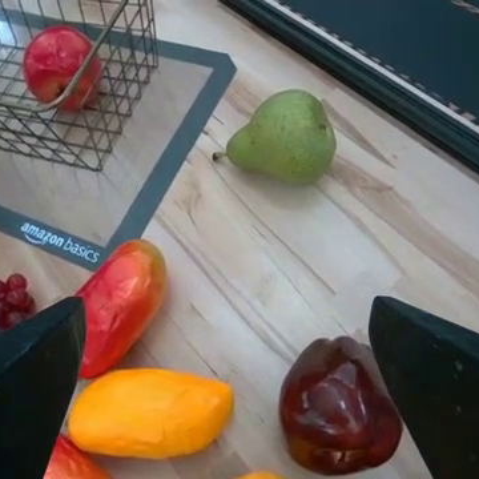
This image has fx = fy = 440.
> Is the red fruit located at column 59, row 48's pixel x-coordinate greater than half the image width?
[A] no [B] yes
A
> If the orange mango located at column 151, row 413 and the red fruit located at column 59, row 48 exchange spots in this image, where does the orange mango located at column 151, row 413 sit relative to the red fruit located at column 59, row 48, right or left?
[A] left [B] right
A
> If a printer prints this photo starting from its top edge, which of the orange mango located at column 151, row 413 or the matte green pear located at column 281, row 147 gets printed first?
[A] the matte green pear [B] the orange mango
A
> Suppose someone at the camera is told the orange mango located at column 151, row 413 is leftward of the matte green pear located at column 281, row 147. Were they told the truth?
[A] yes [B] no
A
